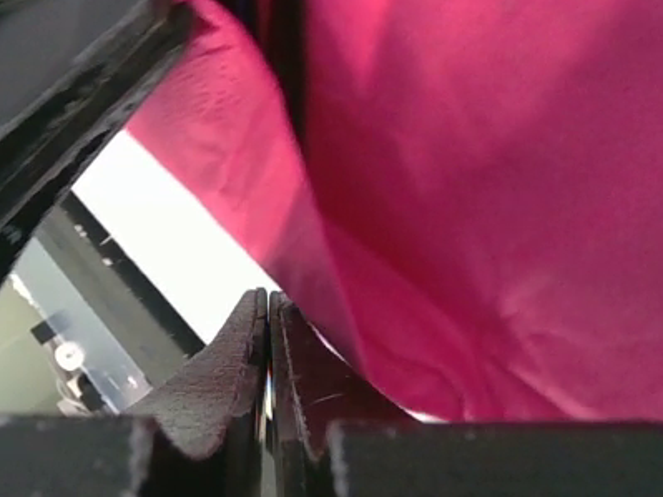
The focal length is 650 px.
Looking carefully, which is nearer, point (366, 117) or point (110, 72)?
point (110, 72)

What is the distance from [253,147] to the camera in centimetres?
12.0

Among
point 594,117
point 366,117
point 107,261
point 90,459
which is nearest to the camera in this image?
point 90,459

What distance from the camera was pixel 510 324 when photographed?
0.12m

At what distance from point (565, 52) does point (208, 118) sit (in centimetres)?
6.5

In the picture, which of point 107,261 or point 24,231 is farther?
point 107,261

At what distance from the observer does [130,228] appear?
28.8 centimetres

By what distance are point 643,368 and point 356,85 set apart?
0.06 meters

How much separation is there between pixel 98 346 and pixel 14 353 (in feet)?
3.63

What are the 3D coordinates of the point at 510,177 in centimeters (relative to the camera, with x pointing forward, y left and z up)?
(9.9, -2.7, 1.1)

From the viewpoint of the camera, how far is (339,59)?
11.2 centimetres

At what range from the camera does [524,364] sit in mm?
119

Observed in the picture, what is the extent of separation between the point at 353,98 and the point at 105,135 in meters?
0.04

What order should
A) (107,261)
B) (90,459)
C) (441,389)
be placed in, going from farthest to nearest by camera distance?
(107,261) > (441,389) > (90,459)

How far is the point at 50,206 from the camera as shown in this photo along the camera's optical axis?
4.04 inches

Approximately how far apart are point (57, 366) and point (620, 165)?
3.050ft

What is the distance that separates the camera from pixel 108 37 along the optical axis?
0.295 ft

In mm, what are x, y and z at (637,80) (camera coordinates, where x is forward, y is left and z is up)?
(76, -35, 19)

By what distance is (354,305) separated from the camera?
0.15 meters

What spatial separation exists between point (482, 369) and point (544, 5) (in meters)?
0.08

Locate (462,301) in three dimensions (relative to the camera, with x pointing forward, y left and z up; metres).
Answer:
(0.126, -0.025, -0.010)

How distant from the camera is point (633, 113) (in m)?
0.08
